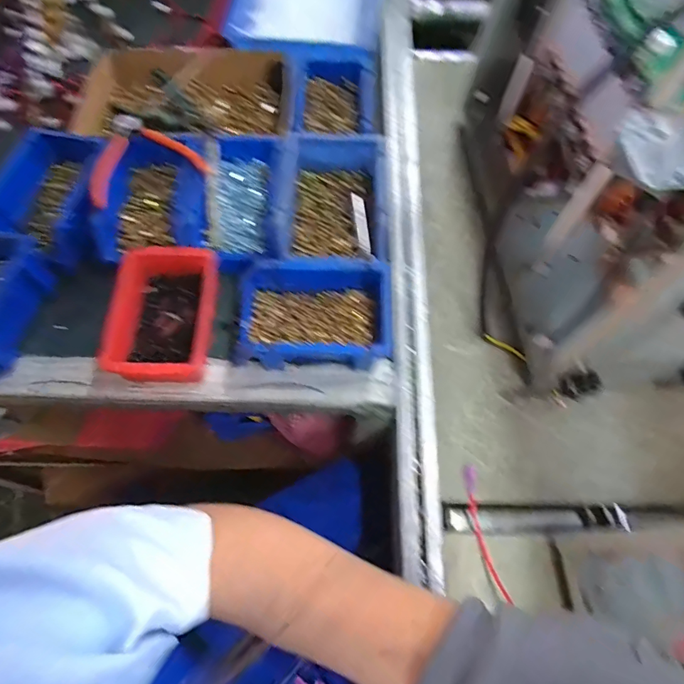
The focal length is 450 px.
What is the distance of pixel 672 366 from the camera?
0.468m

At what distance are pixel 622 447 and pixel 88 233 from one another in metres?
0.648

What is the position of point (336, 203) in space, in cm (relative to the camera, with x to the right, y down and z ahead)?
(-0.8, -17.9, 58.3)

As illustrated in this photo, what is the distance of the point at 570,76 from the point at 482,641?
527 mm

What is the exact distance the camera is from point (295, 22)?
70.6 cm

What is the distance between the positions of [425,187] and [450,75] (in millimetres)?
177

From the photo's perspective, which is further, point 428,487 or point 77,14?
point 77,14

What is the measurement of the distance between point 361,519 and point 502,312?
31.5 cm

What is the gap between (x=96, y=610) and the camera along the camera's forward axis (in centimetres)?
21.3

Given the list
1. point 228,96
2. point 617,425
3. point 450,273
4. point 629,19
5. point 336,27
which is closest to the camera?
point 629,19

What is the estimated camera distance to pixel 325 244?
0.552m

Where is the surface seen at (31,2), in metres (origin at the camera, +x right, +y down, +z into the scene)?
(-0.474, -0.519, 0.692)

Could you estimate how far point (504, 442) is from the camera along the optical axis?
19.74 inches

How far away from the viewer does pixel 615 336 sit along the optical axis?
400 mm

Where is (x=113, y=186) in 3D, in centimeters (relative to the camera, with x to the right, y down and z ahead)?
(-25.7, -17.5, 50.9)

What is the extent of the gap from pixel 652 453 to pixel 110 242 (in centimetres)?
66.9

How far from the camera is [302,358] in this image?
488 mm

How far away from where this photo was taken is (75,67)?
710 millimetres

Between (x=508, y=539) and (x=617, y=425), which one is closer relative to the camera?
(x=508, y=539)

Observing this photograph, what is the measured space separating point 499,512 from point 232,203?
0.468m

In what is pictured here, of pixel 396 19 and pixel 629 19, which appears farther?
pixel 396 19

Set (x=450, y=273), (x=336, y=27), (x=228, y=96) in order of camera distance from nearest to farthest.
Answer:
(x=450, y=273) < (x=228, y=96) < (x=336, y=27)

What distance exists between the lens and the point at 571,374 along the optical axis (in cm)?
45.9
